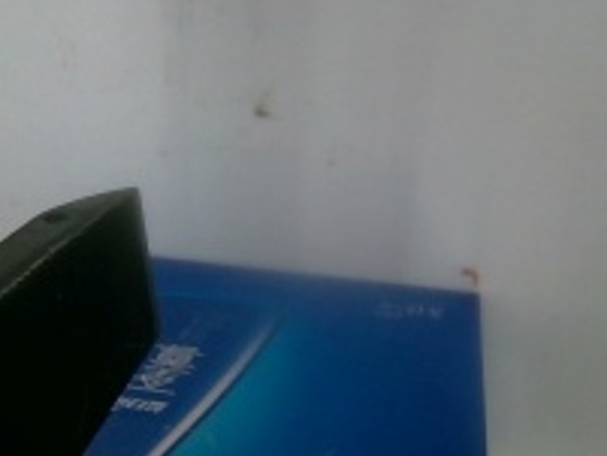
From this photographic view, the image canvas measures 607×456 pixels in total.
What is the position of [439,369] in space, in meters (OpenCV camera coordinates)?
(0.056, 0.058, 0.268)

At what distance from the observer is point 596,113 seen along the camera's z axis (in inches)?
11.57

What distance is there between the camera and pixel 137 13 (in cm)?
33.0

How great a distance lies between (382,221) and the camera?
33.7 cm

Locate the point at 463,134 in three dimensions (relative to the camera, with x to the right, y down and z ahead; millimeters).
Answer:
(79, -46, 312)

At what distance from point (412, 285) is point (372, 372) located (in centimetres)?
8.9

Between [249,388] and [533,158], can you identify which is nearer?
[249,388]

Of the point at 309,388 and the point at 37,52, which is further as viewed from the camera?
the point at 37,52

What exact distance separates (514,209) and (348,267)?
9.2cm

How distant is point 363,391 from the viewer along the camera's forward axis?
0.253 m

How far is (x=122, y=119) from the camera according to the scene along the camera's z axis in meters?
0.350

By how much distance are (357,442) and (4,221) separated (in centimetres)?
25.3

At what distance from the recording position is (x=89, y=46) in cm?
34.1

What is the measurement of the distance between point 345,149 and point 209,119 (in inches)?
2.77

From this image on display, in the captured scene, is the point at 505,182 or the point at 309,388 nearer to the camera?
the point at 309,388

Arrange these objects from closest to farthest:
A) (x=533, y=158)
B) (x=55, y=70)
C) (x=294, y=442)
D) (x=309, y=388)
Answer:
(x=294, y=442)
(x=309, y=388)
(x=533, y=158)
(x=55, y=70)

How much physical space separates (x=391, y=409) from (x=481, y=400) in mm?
36

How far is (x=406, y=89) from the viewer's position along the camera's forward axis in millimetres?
311

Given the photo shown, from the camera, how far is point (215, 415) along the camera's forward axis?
0.790 ft

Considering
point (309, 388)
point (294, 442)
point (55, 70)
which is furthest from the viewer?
point (55, 70)

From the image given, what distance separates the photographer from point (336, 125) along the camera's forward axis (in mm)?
325

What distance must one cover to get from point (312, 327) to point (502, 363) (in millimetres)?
118

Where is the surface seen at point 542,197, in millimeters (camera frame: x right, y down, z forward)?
(119, -15, 313)
